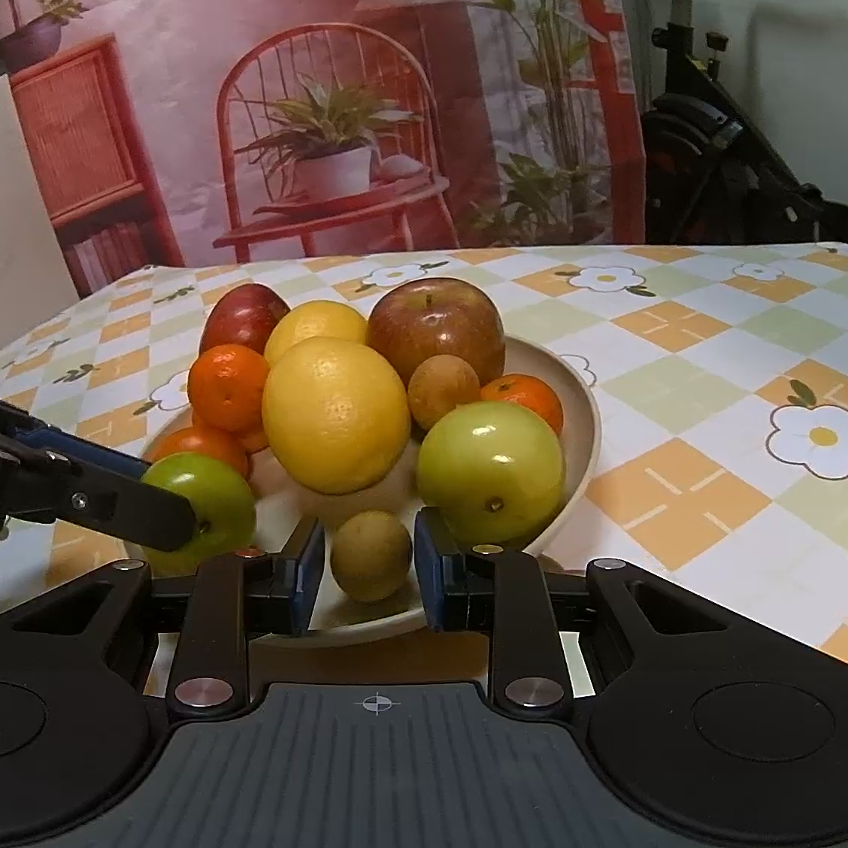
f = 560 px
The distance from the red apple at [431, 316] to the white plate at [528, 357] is 2 inches.
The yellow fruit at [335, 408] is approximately 2 inches in width.
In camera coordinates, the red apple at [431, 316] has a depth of 9 inches.
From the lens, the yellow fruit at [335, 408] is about 8 inches away.
